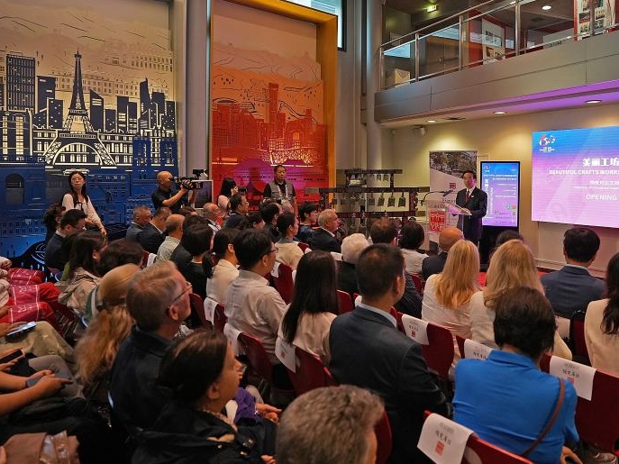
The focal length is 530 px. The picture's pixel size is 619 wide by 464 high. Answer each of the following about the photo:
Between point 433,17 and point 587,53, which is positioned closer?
point 587,53

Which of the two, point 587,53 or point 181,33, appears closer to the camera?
point 587,53

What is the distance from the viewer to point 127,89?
28.5ft

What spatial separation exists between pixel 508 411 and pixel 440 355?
1159 mm

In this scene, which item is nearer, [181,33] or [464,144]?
[181,33]

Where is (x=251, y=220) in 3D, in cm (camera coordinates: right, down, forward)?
(-63, -13, 584)

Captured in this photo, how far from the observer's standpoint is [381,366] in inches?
77.6

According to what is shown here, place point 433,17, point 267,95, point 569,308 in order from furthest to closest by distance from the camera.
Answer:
point 433,17 > point 267,95 > point 569,308

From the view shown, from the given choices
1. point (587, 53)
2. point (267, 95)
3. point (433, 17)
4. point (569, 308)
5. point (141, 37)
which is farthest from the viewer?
point (433, 17)

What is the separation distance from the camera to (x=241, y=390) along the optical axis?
2.00 metres

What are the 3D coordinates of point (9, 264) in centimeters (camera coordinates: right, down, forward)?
(-279, 30, 499)

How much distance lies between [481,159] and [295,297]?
28.4 feet

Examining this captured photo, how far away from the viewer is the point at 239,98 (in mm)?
10130

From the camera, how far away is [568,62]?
706cm

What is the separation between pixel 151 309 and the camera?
1.85m

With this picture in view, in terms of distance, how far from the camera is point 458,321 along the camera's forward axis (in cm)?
303

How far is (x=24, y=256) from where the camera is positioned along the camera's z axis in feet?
24.3

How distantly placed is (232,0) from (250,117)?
2.15 metres

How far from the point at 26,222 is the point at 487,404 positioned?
25.8ft

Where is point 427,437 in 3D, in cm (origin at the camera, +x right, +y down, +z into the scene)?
(35, 61, 159)

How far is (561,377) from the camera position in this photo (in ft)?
6.78

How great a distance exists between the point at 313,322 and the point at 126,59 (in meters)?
7.54

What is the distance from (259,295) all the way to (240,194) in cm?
548
